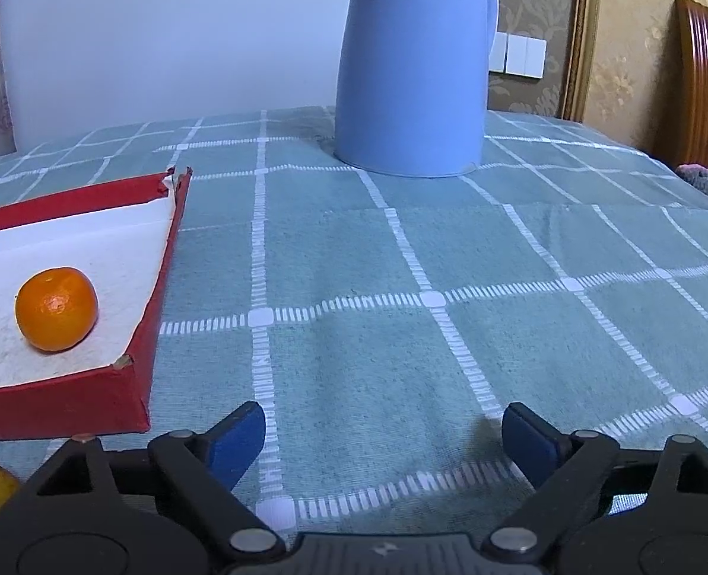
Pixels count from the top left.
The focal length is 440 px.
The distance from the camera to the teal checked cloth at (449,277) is 23.5 cm.
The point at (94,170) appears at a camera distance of 39.6 cm.
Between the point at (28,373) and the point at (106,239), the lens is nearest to the point at (28,373).
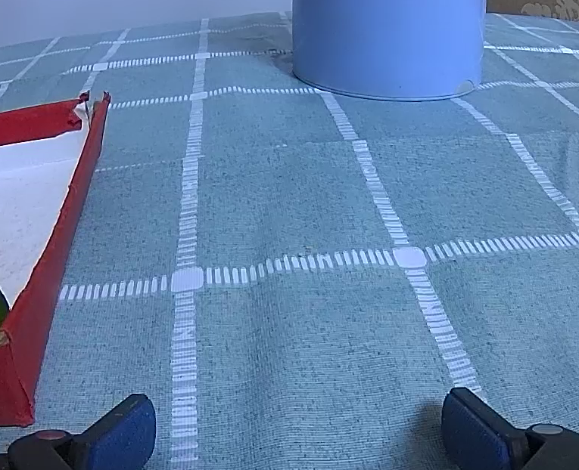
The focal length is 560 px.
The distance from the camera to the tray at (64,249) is 19.0 cm.
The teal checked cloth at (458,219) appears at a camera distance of 23.5 cm.
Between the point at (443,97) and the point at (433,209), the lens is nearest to the point at (433,209).
